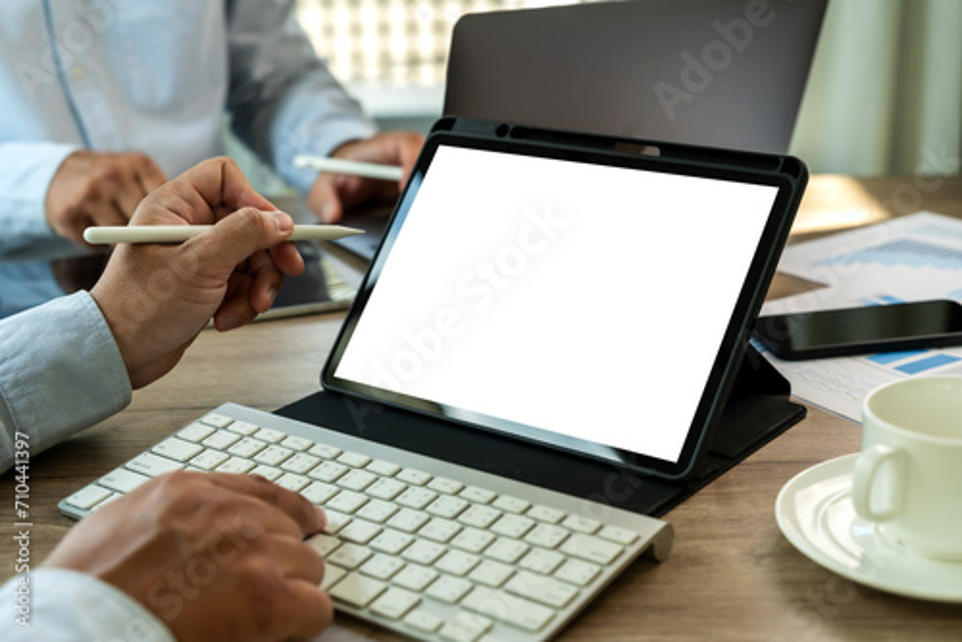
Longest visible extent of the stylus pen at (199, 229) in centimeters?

15.4 cm

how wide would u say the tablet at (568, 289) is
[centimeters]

23.2 cm

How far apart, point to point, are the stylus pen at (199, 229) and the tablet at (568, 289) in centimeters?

21.3 cm

